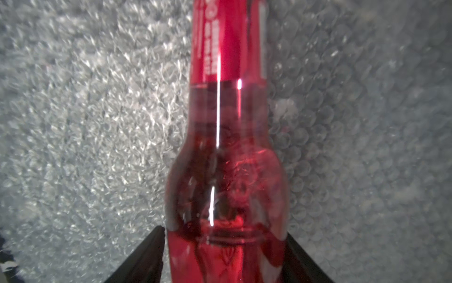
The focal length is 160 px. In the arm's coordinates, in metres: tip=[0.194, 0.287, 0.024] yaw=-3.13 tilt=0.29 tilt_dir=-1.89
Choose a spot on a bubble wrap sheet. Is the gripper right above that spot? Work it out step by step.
Bubble wrap sheet: at (94, 59)
Where the gripper would land: (218, 216)
Error right in the picture ≈ -0.068 m
Error up in the picture ≈ 0.093 m
Picture right, in the arm's axes = (cos(yaw), sin(yaw)) = (cos(-3.13), sin(-3.13)) = (-1.000, -0.012)
Picture up, in the arm's axes = (-sin(yaw), cos(yaw)) = (0.012, -1.000)
Move = error right · picture right + error up · picture up = -0.068 · (-1.000, -0.012) + 0.093 · (0.012, -1.000) = (0.069, -0.092) m
Target = tip + move = (0.194, 0.287) + (0.069, -0.092) = (0.263, 0.195) m
Length of the move = √(0.069² + (-0.092)²) = 0.115 m
Lined up (within 0.02 m)? 0.115 ≥ 0.02, so no
